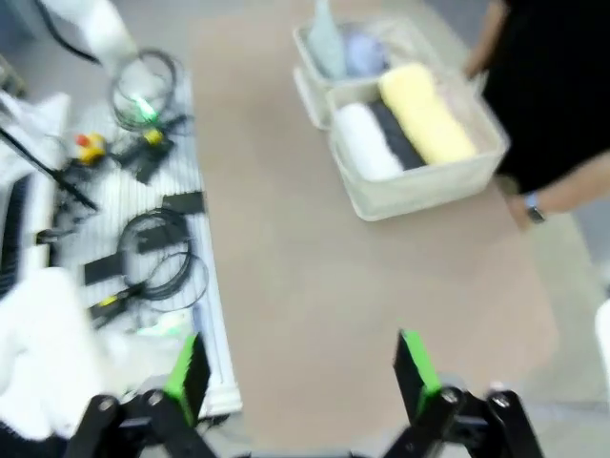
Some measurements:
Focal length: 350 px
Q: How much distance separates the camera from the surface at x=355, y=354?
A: The depth is 553 millimeters.
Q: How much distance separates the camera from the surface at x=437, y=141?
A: The depth is 550 millimeters.
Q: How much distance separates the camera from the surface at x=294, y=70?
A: The depth is 801 millimeters.
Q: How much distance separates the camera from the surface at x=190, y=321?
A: The depth is 734 millimeters.
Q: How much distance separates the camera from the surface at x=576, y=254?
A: The depth is 1452 millimeters.
